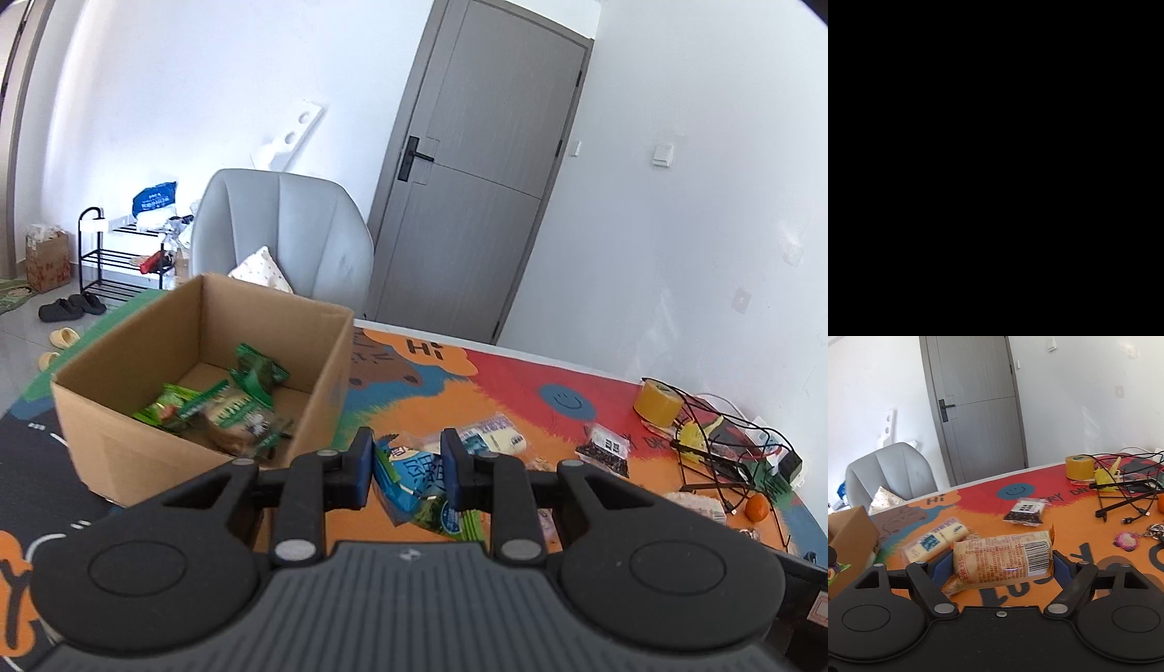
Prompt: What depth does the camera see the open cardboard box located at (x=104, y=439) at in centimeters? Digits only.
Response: 15.5

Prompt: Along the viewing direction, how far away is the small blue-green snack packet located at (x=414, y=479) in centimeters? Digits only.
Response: 13.4

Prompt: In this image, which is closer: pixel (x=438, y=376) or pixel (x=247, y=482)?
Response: pixel (x=247, y=482)

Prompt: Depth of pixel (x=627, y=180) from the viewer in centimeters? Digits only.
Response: 121.6

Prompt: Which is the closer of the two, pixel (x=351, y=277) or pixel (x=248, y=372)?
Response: pixel (x=248, y=372)

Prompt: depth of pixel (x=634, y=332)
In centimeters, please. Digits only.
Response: 110.4

